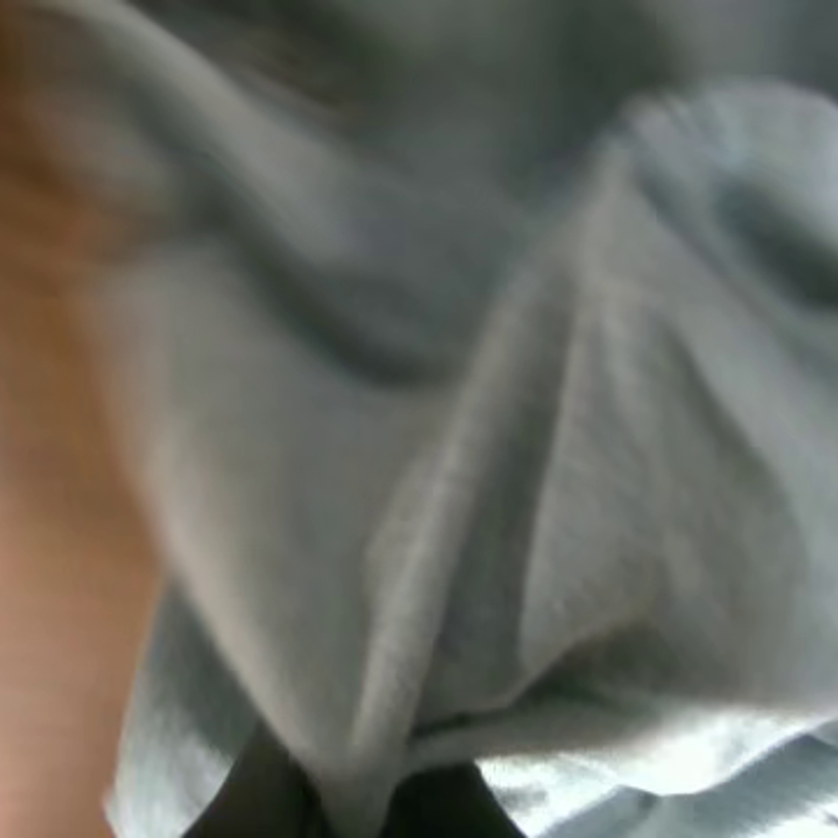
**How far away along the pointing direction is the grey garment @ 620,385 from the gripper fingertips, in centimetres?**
~6.3 centimetres

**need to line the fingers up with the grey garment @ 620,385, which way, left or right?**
right

